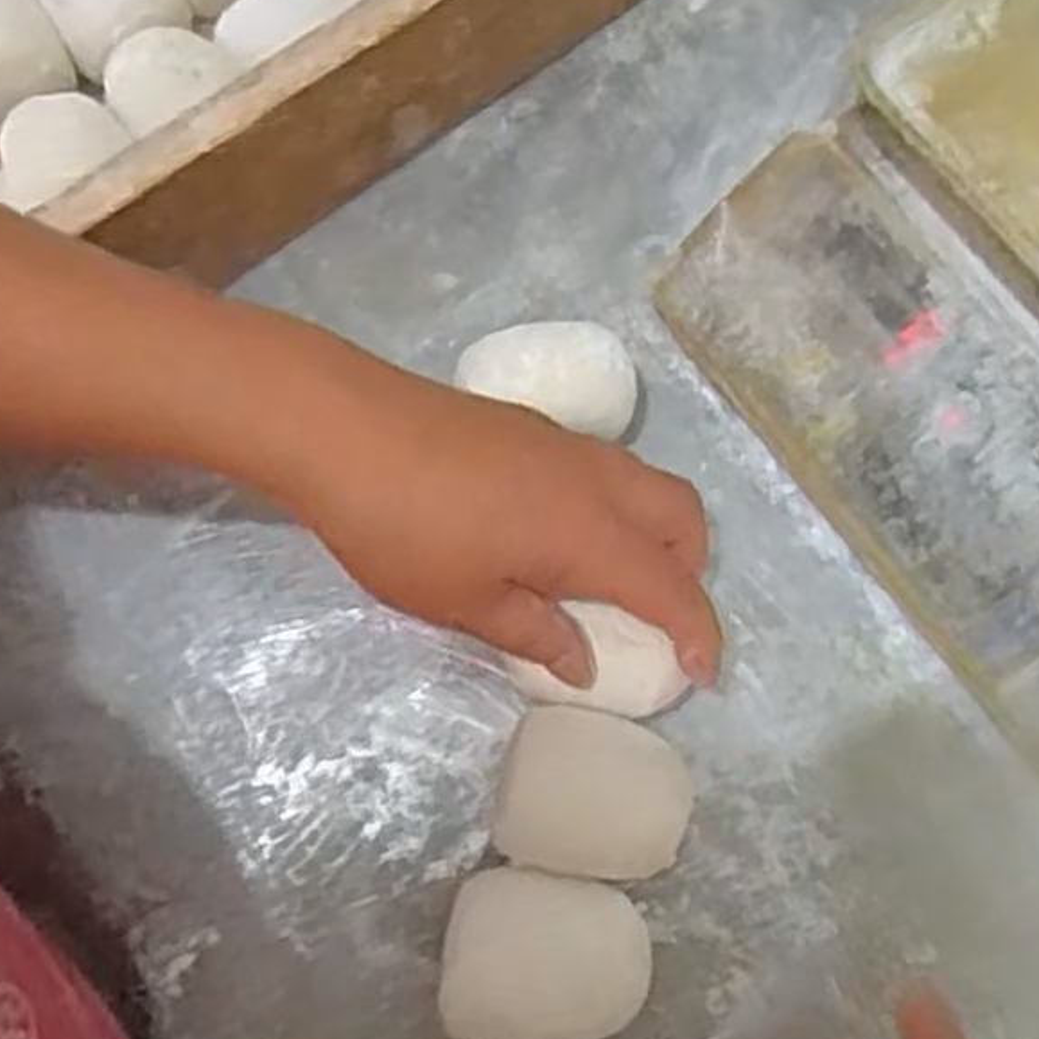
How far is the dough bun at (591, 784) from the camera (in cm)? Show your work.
Endpoints: (494, 795), (692, 795)
True size ≈ 6.4 cm
Size in pixels = 692 - 494 = 198 px
Focal length ≈ 1170 px
Distance from the camera = focal length · true size / size in pixels = 1170 · 6.4 / 198 = 37.8 cm
